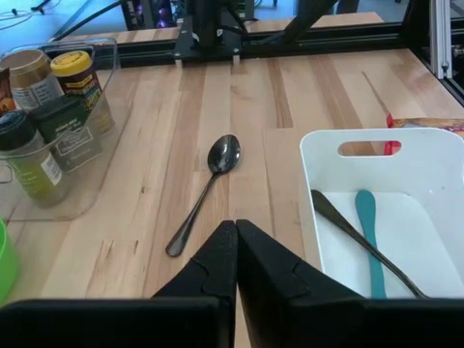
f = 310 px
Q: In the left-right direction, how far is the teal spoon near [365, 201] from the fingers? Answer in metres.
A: Close to 0.152 metres to the right.
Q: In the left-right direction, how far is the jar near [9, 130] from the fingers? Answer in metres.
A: Close to 0.205 metres to the left.
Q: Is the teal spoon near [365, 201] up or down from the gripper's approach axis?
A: Move down.
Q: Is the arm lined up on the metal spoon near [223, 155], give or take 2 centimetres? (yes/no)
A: No
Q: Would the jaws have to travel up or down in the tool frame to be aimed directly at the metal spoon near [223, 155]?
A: It's down.
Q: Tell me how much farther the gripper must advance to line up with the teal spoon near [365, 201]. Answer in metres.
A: Around 0.201 metres forward.
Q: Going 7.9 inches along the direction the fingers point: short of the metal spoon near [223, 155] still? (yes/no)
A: Yes
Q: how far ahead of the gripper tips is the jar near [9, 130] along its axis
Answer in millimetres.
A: 201 millimetres in the pointing direction.
